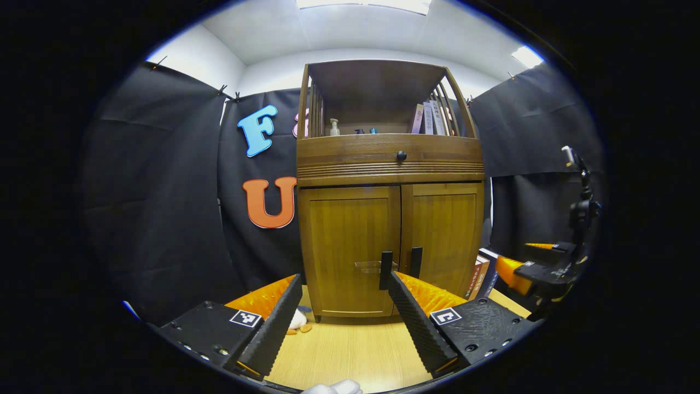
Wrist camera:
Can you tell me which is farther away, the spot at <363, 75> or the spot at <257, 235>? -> the spot at <257, 235>
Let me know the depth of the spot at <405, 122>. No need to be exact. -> 745 mm
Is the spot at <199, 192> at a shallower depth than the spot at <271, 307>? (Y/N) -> N
